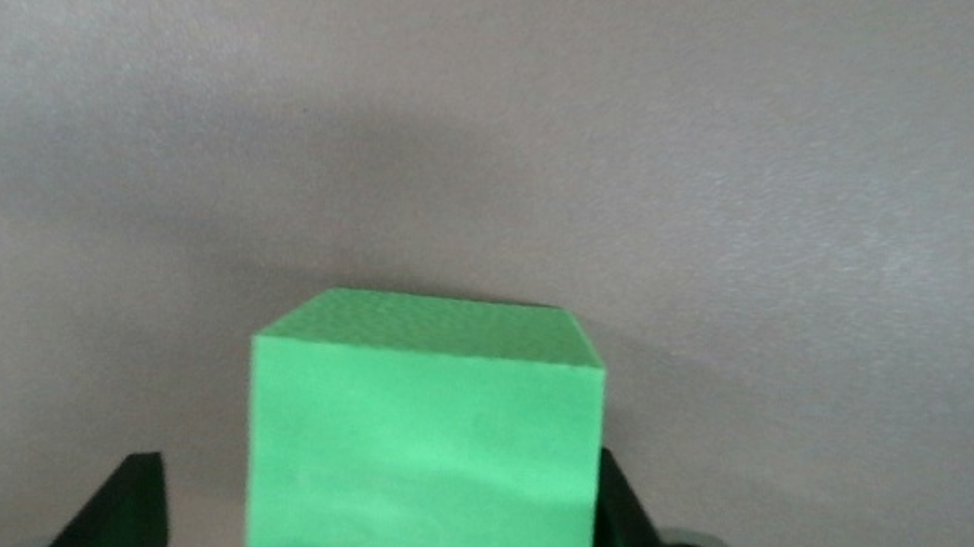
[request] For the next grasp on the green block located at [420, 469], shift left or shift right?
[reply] right
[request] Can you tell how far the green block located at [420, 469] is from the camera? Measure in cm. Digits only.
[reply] 11.6
